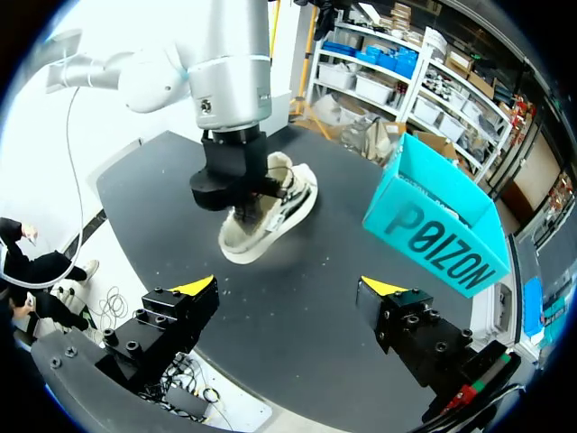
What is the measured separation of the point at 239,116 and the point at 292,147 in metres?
0.419

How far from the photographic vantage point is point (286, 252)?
0.348 metres

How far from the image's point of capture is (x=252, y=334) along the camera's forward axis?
249 mm

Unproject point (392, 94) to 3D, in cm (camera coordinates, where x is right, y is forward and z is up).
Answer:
(120.4, 163.2, 137.4)

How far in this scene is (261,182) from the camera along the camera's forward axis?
0.259 metres

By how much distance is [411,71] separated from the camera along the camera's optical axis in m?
1.218

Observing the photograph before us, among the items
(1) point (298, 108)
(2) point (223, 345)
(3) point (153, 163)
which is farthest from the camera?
(1) point (298, 108)

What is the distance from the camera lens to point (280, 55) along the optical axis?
1.632 meters

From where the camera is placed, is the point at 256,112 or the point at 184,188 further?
the point at 184,188

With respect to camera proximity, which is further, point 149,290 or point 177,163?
point 177,163

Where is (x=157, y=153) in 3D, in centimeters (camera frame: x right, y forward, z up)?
(-42.9, 49.5, 19.6)

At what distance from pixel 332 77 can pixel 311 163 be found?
6.377 ft

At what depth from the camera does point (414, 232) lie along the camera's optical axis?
32.2 centimetres

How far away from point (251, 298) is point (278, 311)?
1.89 inches

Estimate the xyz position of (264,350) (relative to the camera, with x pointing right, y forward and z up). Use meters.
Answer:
(-0.036, 0.235, -0.209)

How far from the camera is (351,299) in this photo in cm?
30.2

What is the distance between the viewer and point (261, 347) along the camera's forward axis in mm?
237

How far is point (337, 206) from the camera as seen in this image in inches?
17.27

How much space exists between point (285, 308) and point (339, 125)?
91.02 inches

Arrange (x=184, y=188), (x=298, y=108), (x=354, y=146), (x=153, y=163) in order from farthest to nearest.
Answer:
(x=298, y=108) > (x=354, y=146) > (x=153, y=163) > (x=184, y=188)

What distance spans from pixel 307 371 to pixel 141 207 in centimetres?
49.0

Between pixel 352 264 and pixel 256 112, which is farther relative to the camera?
pixel 352 264

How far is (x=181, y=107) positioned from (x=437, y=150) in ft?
6.563
